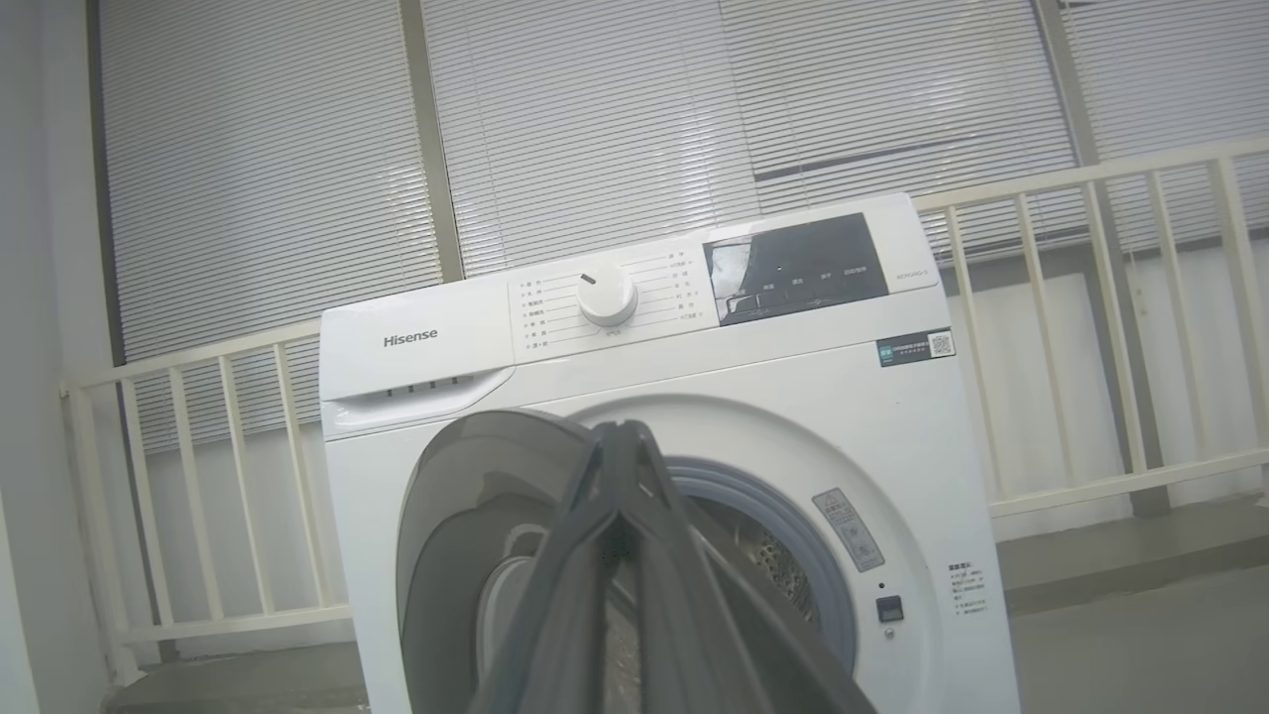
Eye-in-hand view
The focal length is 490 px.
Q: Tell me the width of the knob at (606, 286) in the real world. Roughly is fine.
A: 5 cm
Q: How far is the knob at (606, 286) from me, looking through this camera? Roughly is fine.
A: 42 cm
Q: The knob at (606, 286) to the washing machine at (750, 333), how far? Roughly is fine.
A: 13 cm
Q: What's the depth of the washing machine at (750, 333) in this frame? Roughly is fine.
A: 41 cm
